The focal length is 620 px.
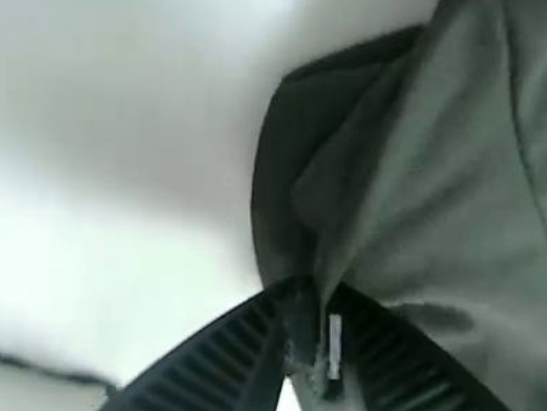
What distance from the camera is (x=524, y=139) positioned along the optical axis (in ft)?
0.37

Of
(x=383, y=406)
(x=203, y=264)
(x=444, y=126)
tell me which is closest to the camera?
(x=383, y=406)

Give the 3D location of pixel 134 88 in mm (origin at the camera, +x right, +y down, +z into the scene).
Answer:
(-27, -22, 124)

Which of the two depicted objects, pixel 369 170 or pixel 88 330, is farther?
pixel 88 330

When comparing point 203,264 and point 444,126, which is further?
point 203,264

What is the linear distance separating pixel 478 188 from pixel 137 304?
81 millimetres

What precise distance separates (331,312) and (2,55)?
0.08 meters

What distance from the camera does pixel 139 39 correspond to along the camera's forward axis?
0.12 m

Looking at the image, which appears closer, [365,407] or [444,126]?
[365,407]

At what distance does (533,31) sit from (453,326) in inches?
2.57

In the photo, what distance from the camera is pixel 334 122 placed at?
0.12 m

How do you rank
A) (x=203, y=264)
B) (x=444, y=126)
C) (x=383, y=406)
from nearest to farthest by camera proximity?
(x=383, y=406) → (x=444, y=126) → (x=203, y=264)

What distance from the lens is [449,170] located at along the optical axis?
11.9 cm

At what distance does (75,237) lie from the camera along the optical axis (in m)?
0.14

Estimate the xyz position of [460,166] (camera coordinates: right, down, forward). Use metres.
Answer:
(0.037, -0.008, 0.119)

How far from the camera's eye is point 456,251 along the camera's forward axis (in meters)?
0.12

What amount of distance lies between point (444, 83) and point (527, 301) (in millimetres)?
52

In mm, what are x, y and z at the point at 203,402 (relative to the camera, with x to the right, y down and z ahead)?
(-10, 30, 96)

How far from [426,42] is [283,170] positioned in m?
0.04

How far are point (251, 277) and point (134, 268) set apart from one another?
1.02 inches

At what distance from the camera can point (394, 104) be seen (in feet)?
0.37

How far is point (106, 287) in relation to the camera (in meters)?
0.15

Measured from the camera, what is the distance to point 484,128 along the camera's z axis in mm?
114
